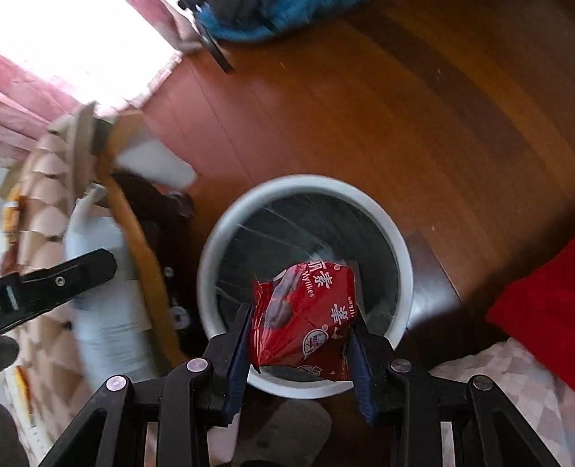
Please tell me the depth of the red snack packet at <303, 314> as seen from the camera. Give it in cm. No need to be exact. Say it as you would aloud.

ten centimetres

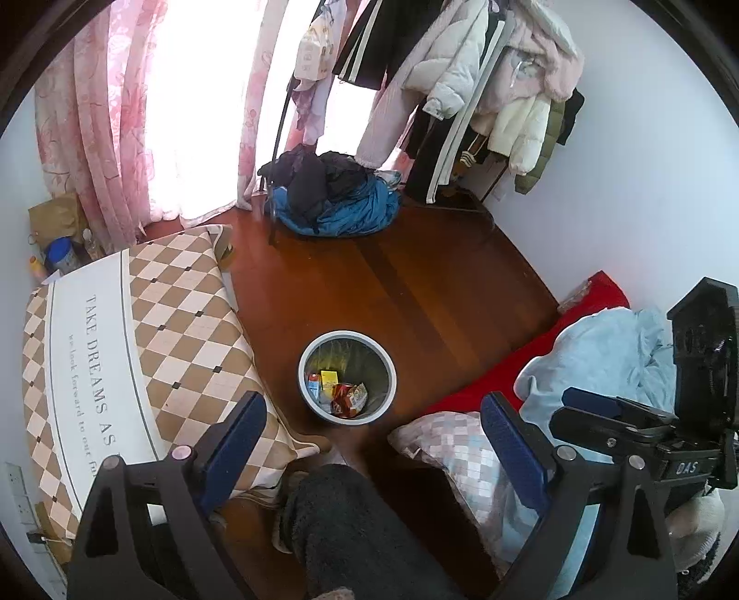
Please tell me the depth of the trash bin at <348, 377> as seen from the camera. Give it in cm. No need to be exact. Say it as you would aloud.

eighty-seven centimetres

